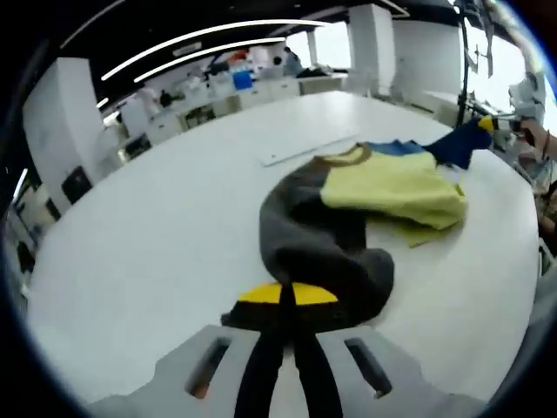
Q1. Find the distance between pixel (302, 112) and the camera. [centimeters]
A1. 64.2

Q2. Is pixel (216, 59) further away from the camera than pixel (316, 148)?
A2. Yep.

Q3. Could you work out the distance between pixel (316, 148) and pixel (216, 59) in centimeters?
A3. 622.3

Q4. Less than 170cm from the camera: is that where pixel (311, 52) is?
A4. Nope.

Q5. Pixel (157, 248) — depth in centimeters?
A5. 23.9

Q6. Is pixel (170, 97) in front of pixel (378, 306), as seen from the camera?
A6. Nope.

